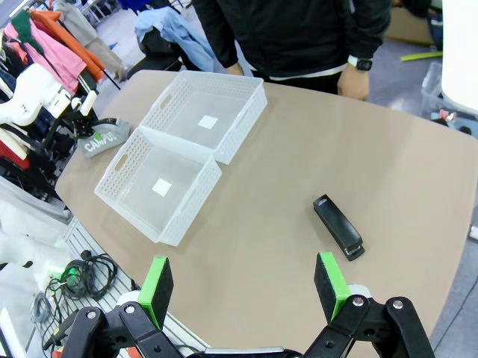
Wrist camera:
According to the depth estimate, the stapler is 40.5 centimetres from the camera.
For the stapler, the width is 3.4 centimetres.
